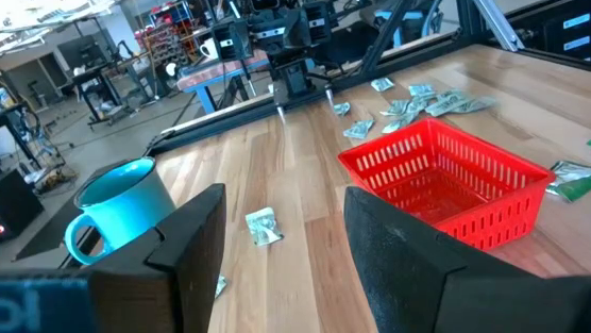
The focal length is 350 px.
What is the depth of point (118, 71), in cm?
438.7
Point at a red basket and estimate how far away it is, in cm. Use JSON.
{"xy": [456, 182], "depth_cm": 34.3}
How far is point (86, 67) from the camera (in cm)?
423.8
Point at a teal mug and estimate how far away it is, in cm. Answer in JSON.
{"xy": [123, 201], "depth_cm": 41.0}
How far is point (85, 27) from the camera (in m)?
4.152
